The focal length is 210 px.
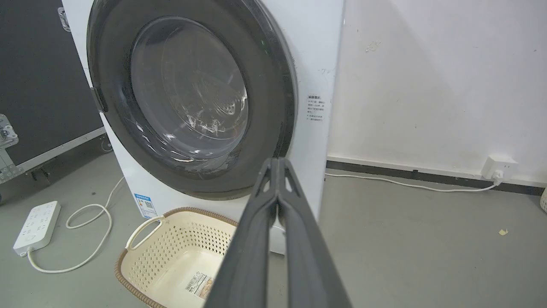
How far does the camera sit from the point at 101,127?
1.163m

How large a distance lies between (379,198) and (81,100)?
1.503 meters

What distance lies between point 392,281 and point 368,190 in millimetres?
396

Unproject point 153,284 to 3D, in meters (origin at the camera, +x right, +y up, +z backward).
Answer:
(-0.324, -0.356, -0.556)

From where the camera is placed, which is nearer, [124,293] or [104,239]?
[124,293]

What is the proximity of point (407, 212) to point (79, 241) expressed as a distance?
3.904ft

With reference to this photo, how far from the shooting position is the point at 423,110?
0.806m

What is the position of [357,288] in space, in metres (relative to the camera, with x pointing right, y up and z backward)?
(0.230, -0.364, -0.556)

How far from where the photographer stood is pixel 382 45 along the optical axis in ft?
2.476

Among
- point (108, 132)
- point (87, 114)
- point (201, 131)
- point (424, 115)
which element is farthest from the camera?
point (87, 114)

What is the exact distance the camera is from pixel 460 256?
0.612m

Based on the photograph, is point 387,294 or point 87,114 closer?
point 387,294

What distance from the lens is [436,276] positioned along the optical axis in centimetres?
56.8

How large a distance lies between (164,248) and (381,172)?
0.919 metres

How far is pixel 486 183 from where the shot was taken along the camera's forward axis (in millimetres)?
847

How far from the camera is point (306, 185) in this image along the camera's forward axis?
468 millimetres

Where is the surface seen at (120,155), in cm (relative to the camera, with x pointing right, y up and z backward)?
(-45.4, -0.4, -61.5)

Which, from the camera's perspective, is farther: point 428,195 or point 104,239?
point 428,195

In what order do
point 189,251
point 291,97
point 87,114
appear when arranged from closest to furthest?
point 291,97 < point 189,251 < point 87,114

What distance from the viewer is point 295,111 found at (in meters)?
0.345

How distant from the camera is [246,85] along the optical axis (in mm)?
377

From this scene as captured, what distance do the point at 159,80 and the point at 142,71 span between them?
0.039 m

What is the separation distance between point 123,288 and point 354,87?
102.7 cm
